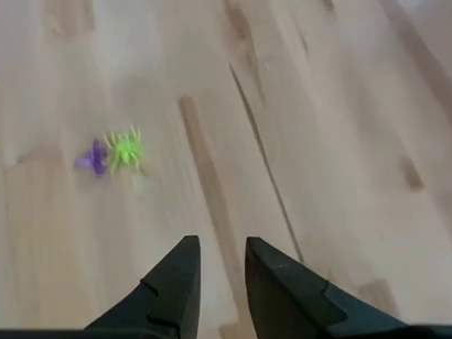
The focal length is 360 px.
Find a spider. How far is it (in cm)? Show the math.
Pixel: (124, 143)
Edges: (110, 151), (142, 146)
Size in the image = √((142 - 110)² + (151 - 146)²) = 32 px
True size ≈ 2.3 cm
Depth = focal length · true size / size in the image = 360 · 2.3 / 32 = 25.9 cm
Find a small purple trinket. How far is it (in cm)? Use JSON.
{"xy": [92, 160], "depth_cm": 24.6}
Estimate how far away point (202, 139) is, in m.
0.242
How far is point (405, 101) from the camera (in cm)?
23.4
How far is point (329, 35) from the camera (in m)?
0.255
